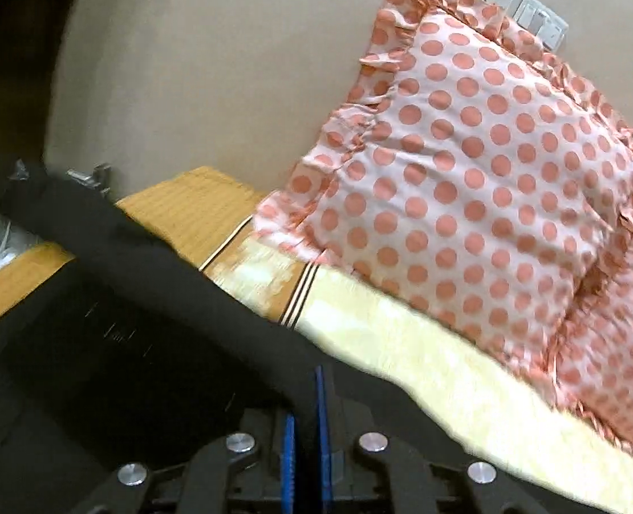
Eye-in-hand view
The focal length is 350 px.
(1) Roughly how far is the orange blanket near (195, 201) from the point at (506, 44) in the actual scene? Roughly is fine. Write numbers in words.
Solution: fifty centimetres
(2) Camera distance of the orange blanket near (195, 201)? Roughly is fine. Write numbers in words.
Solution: forty-four centimetres
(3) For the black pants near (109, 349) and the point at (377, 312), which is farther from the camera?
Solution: the point at (377, 312)
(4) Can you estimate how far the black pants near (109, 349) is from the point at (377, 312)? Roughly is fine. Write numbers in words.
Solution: thirty centimetres
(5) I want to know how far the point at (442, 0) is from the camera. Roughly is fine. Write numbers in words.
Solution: thirty-nine centimetres
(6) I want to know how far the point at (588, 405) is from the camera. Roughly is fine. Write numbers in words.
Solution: forty-two centimetres
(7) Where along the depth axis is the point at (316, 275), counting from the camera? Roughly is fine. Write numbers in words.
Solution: forty-two centimetres
